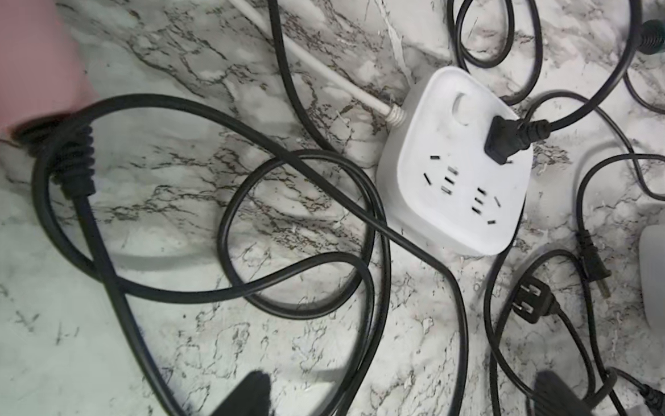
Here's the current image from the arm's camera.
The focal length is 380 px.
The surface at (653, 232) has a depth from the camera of 31.6 centimeters.
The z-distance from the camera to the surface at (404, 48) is 24.4 centimeters.
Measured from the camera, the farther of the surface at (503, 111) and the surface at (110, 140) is the surface at (503, 111).
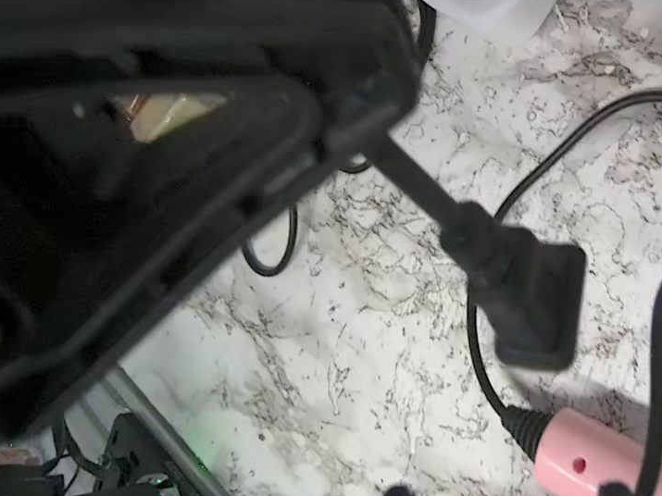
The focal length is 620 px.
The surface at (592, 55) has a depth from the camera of 29.2 centimeters.
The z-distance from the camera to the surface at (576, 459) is 24.8 centimeters.
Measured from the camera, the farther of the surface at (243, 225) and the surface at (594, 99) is the surface at (594, 99).
